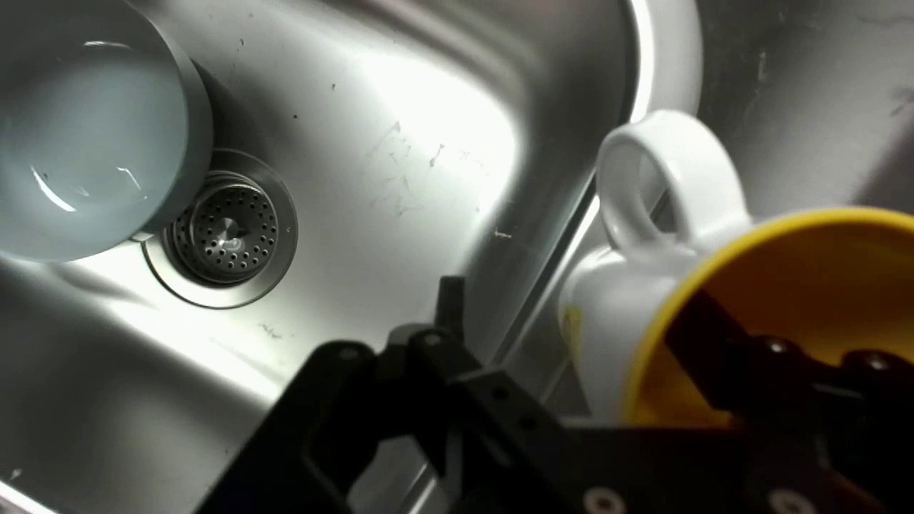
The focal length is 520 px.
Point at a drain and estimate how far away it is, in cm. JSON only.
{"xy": [220, 255], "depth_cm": 39.5}
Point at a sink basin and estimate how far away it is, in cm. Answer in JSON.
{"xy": [426, 111], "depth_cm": 37.6}
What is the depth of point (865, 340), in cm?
16.1
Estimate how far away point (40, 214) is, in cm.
37.6
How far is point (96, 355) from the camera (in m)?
0.375
